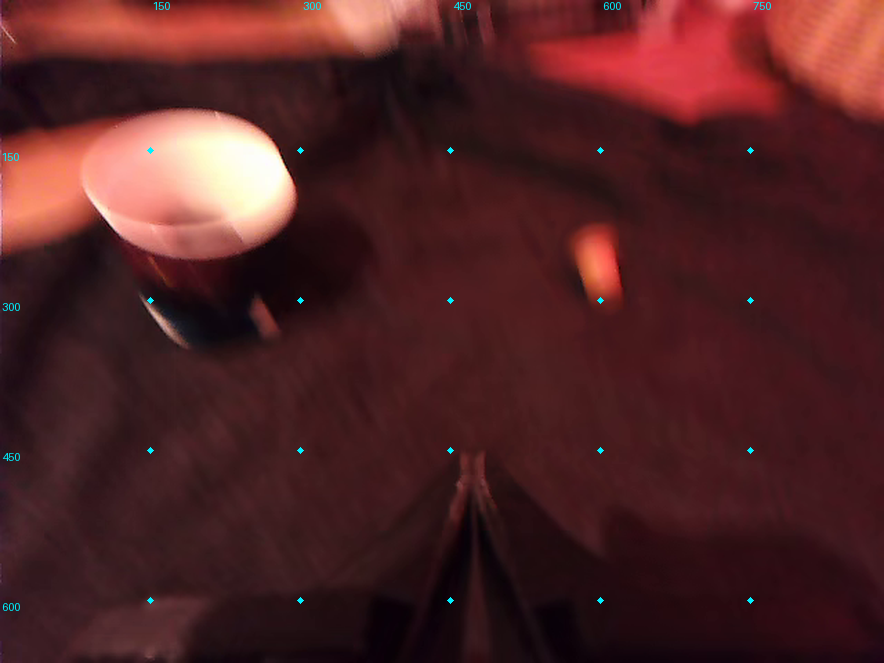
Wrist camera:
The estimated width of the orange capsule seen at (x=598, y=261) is 0.028 meters.
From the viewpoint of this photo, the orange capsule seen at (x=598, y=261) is 0.368 meters away.
